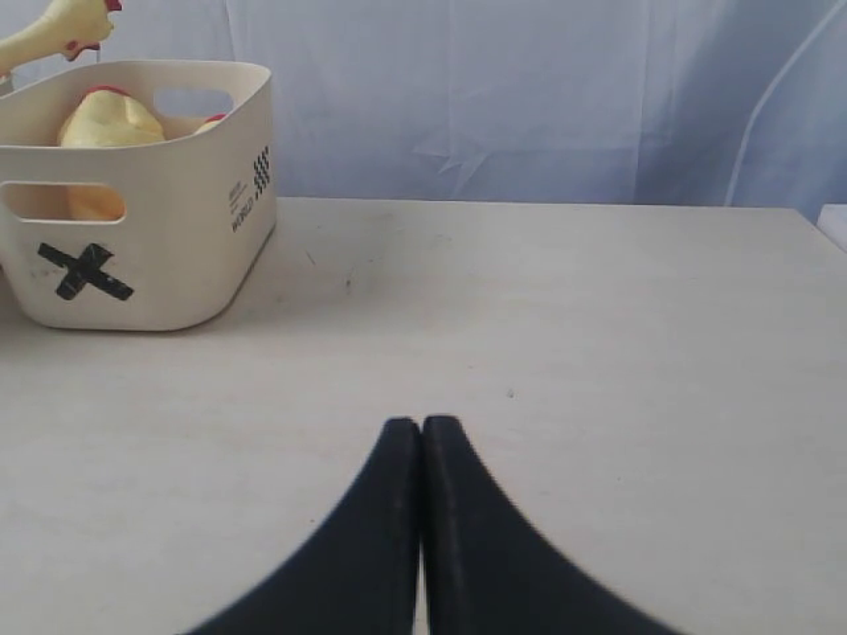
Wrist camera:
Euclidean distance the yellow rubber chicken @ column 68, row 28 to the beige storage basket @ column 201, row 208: 0.277 m.
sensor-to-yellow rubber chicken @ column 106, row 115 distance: 0.525 m.
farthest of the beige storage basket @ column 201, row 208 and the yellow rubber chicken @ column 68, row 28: The yellow rubber chicken.
